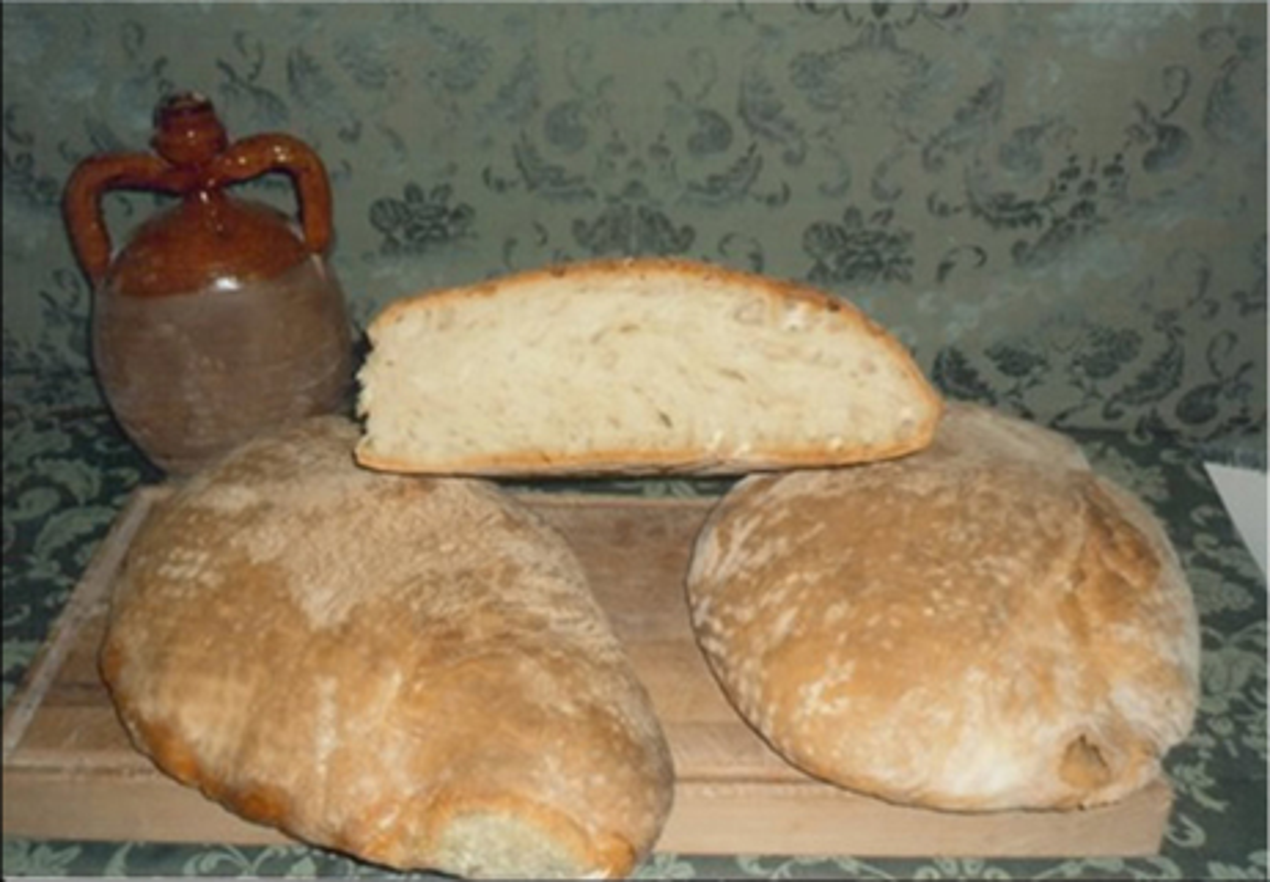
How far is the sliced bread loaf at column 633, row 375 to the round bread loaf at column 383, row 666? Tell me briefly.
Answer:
175 mm
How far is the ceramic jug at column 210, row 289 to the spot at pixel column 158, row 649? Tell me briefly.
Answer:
232 mm
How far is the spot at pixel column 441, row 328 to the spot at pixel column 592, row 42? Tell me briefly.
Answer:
285 mm
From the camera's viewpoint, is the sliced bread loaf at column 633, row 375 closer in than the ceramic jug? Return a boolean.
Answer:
True
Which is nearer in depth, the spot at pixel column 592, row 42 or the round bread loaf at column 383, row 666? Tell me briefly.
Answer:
The round bread loaf at column 383, row 666.
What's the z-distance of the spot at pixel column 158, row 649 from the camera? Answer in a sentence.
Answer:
I'd say 783 mm.
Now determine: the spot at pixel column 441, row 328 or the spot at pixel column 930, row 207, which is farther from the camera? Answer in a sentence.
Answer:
I think the spot at pixel column 930, row 207.
